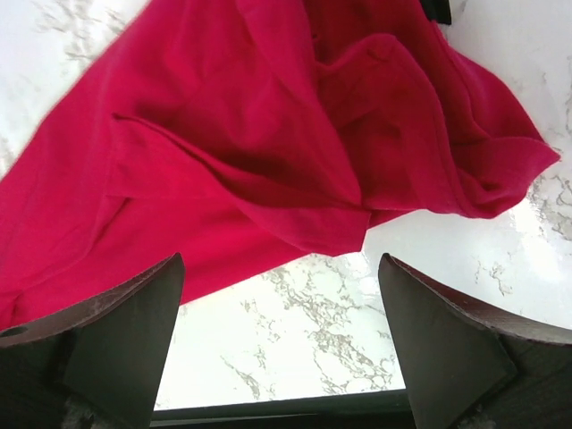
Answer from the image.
Query: From the camera, how far is pixel x=382, y=312? Roughly is fine. Write numbers in words.
Result: twenty-three centimetres
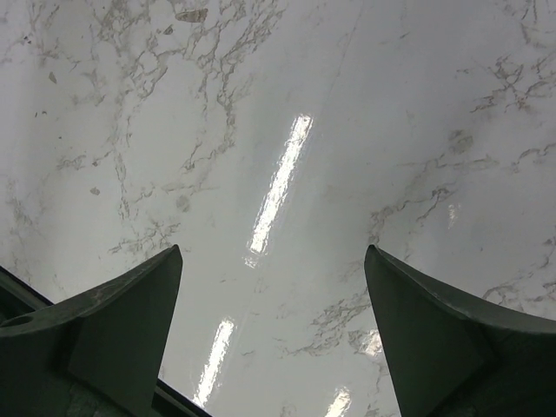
Query: From the camera, how far is pixel x=351, y=275? Roughly is fine. Write numbers in words.
Result: twenty-three centimetres
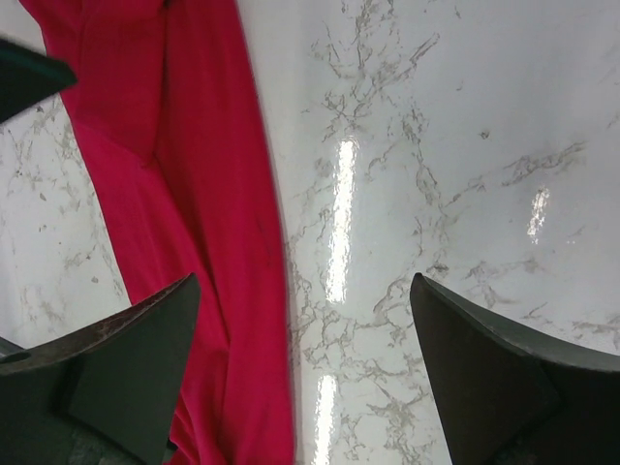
Query: From the camera, how far is pixel x=212, y=193? Roughly is fine. Write numbers in words.
Result: twenty-eight centimetres
